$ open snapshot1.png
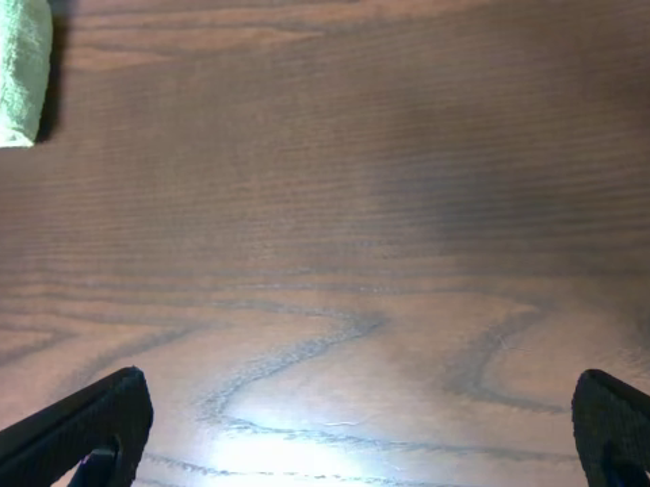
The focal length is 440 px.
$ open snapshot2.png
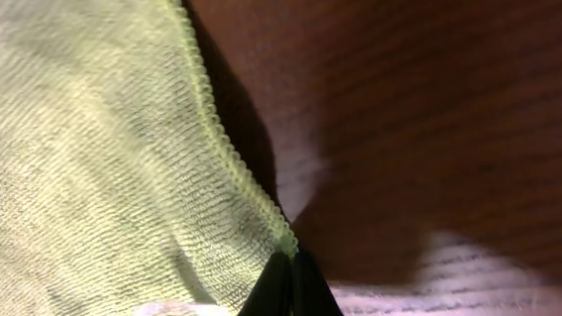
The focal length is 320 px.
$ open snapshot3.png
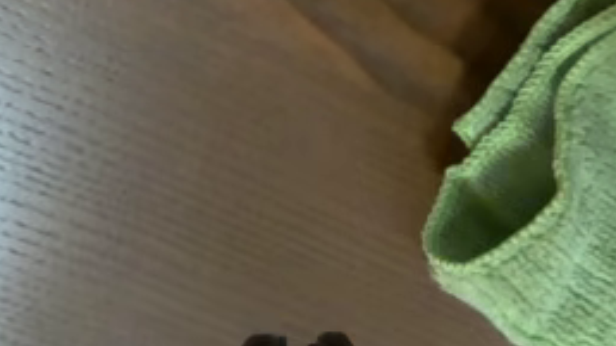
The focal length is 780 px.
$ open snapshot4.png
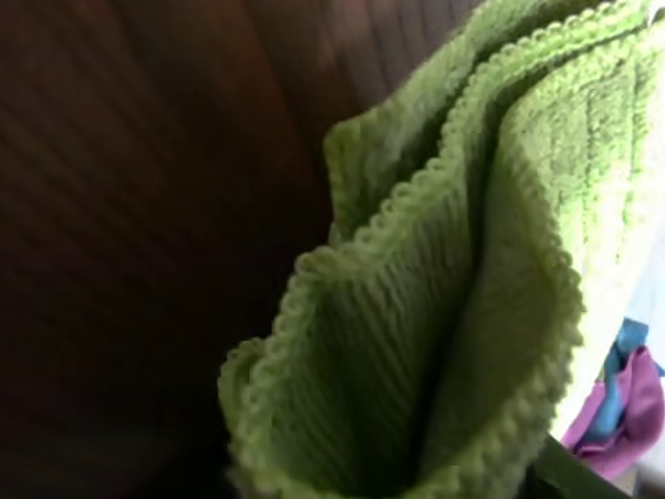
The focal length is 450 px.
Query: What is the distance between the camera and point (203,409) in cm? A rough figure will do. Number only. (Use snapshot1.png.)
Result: 25
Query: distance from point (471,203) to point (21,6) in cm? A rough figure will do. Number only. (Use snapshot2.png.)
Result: 14
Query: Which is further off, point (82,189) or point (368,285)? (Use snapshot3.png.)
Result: point (368,285)
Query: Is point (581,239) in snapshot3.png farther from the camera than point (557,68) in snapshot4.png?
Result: yes
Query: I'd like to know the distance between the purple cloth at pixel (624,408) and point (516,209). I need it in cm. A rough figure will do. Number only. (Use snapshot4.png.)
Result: 60
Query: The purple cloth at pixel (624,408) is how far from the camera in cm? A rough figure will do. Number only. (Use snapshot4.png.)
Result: 52
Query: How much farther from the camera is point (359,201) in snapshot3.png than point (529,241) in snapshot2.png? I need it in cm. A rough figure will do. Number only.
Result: 18
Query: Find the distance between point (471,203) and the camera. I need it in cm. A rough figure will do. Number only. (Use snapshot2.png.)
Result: 7
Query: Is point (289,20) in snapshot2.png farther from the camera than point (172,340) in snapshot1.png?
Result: no
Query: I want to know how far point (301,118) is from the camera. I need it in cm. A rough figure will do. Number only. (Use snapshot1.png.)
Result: 27
